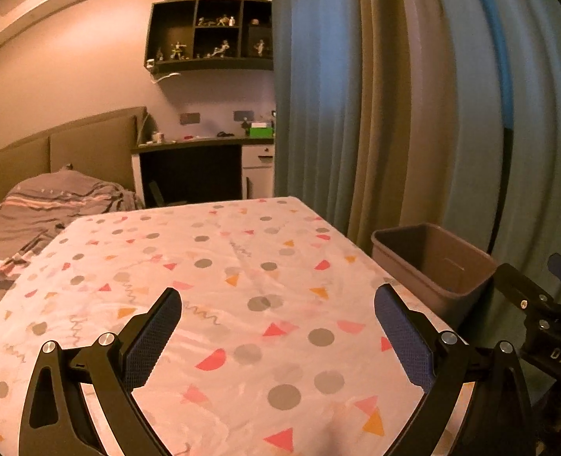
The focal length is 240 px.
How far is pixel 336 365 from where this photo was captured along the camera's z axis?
221 mm

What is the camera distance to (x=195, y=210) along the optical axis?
2.117 feet

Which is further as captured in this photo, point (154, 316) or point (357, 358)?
point (357, 358)

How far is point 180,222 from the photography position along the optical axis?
0.57 m

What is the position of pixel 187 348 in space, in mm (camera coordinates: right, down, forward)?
(-106, 137, 233)

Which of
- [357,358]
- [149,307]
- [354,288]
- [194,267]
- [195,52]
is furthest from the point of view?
[195,52]

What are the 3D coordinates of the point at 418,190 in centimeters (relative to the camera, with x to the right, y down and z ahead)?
(33.2, -8.8, 50.4)

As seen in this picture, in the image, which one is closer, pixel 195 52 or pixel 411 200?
pixel 411 200

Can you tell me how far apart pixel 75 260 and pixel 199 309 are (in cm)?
33.2

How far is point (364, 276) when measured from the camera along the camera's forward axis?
374mm

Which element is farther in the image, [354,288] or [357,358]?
[354,288]

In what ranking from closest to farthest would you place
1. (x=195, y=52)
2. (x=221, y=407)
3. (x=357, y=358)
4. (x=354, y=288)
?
(x=221, y=407), (x=357, y=358), (x=354, y=288), (x=195, y=52)

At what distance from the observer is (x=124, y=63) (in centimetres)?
129.2

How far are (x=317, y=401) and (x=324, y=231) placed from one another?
396mm

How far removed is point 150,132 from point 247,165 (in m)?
0.92

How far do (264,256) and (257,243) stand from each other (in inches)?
2.12

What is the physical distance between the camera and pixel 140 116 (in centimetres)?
143.9

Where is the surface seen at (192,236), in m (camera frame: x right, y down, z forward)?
(-0.192, 0.018, 0.499)

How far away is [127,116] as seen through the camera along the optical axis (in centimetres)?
138.3

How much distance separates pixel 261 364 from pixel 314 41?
1.09 m

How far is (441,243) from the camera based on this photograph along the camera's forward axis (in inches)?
18.40

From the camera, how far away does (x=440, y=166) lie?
1.476 feet

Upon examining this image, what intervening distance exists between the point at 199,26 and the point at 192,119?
77.9cm
